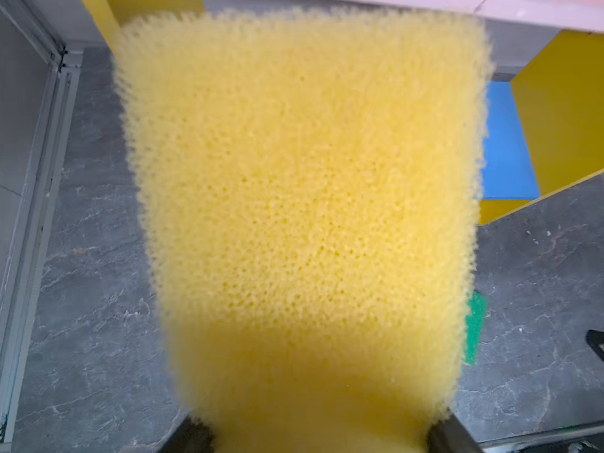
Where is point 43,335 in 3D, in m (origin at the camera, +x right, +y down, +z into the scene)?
(-0.373, 0.148, 0.449)

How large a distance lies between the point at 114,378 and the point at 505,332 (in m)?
0.645

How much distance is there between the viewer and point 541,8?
150 mm

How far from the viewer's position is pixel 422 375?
0.210 feet

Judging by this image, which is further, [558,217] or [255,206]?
[558,217]

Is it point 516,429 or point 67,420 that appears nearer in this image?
point 67,420

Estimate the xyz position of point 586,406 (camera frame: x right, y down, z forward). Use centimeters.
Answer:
(50.3, 29.8, 48.1)

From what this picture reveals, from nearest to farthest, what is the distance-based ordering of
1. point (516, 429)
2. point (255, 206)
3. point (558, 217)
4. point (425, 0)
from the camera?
point (255, 206) → point (425, 0) → point (516, 429) → point (558, 217)

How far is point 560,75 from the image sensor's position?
38.8 centimetres

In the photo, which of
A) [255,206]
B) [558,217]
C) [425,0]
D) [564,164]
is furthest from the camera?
[558,217]

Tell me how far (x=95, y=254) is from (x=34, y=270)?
9.1 cm

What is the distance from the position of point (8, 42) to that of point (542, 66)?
2.860ft

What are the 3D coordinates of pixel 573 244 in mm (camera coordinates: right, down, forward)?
(567, 36, 567)

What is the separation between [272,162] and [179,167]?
0.017m

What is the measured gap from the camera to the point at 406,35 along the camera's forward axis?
4.9 centimetres

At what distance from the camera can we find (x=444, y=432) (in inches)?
2.54

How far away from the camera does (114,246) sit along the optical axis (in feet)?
1.609

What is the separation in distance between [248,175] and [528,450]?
2.130 feet

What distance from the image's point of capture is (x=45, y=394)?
1.409ft

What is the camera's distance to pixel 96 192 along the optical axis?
0.512 m

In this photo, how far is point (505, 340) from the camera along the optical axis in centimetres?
50.2

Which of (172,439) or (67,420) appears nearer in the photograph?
(172,439)

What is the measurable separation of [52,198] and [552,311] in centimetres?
90.8
